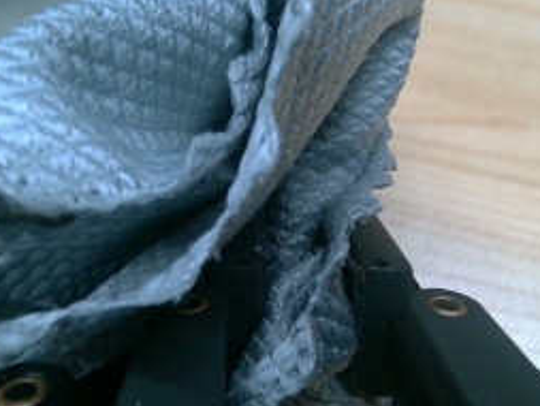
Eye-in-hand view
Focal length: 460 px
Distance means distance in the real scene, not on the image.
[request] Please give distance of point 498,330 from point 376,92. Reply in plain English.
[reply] Somewhere around 5.2 centimeters.
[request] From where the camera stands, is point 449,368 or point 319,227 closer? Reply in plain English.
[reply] Point 449,368 is closest.
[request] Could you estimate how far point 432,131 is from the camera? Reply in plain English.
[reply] Looks like 15.5 centimeters.
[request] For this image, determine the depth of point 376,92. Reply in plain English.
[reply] 9.8 centimeters or so.
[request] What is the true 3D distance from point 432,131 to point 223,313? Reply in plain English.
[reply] approx 11.1 centimeters
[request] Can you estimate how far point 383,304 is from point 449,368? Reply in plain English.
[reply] Roughly 1.9 centimeters.
